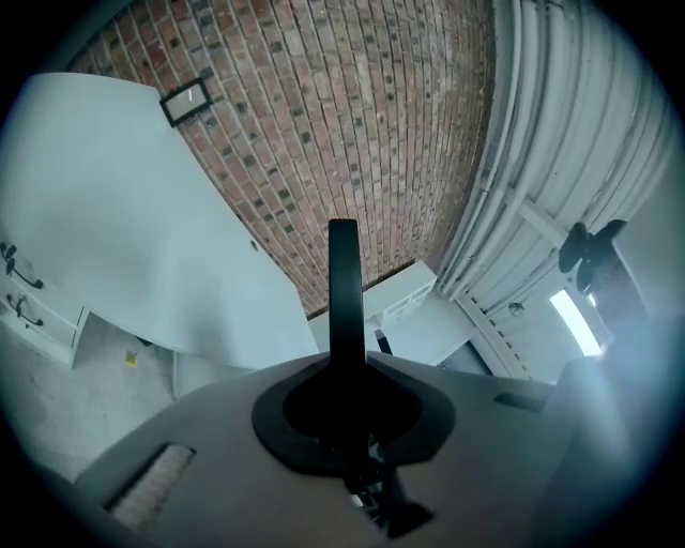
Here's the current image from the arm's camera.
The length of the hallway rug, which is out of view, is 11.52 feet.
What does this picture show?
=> It shows a wide fisheye view of a room with white furniture, brickwork and overhead pipes, with a black device in the foreground.
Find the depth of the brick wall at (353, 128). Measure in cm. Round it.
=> 47
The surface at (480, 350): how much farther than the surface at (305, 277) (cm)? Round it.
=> 109
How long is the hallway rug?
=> 11.52 feet
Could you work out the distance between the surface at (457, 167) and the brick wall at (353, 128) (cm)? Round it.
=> 78
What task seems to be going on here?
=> No clear task is visible
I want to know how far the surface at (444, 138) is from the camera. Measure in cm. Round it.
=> 61
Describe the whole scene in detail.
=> A fisheye view, tilted on its side, shows a room with a brick wall, a white desk with dark drawer handles, and a pale ceiling with pipes running along it. A dark upright bar set in a black base stands in the foreground on a grey surface. A dark fan-like object and a bright strip of light are on the right.
